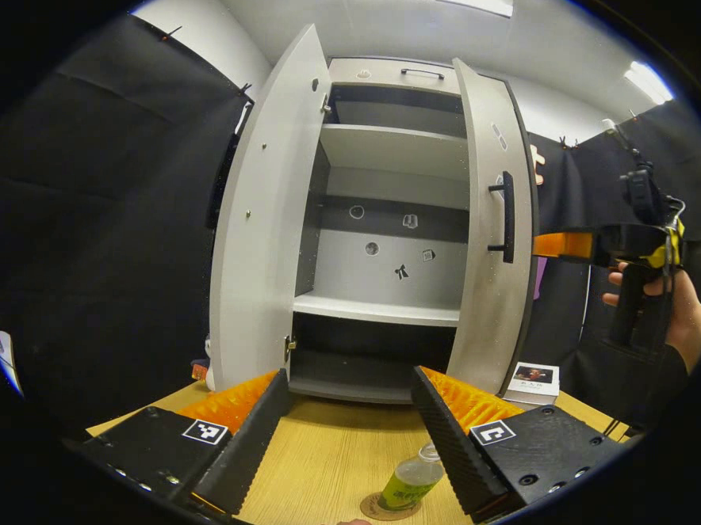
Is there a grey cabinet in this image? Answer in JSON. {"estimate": true}
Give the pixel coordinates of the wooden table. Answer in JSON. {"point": [339, 447]}
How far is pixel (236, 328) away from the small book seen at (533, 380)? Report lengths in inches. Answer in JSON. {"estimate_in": 31.9}
